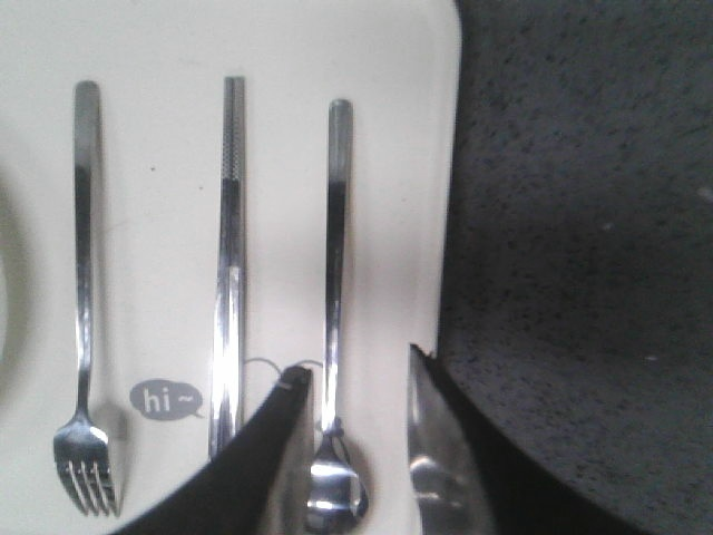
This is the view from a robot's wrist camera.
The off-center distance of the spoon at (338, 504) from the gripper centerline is 10mm to the left.
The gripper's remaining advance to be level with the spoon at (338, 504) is 81mm.
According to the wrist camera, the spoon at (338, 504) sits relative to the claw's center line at 107mm down.
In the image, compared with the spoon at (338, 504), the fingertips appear higher.
